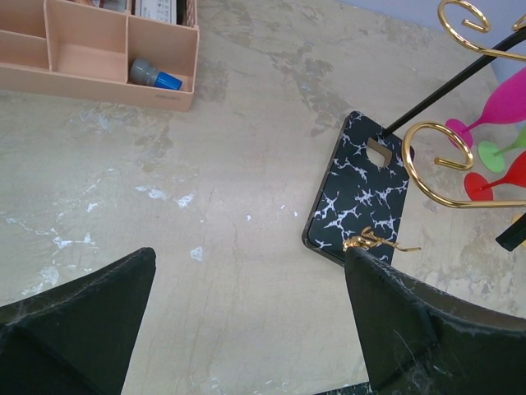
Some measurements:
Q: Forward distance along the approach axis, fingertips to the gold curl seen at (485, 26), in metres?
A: Roughly 0.198 metres
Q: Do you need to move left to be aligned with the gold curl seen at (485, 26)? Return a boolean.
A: False
